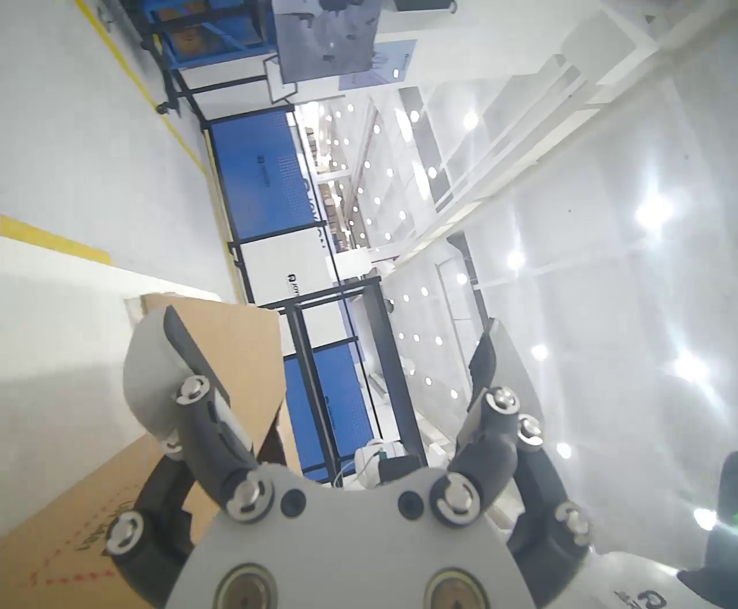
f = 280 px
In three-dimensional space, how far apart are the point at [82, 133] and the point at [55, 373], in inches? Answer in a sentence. distance from the point at [82, 133] to the point at [55, 373] is roughly 59 in
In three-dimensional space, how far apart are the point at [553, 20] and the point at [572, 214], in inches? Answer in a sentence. distance from the point at [553, 20] to the point at [572, 214] is roughly 99 in
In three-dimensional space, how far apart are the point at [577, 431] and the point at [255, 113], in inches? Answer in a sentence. distance from the point at [577, 431] to the point at [255, 113] is roughly 259 in
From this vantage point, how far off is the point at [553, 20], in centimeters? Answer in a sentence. Along the camera's viewing axis, the point at [553, 20] is 273 cm out.
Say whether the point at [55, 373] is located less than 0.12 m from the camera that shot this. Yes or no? No.
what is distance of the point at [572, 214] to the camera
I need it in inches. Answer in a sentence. The range from the camera to the point at [572, 214] is 161 in.
